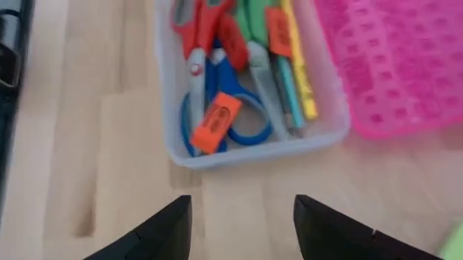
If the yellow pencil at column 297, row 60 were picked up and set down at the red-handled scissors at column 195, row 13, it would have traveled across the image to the left.
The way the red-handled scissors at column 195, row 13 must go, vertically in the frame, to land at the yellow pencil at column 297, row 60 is down.
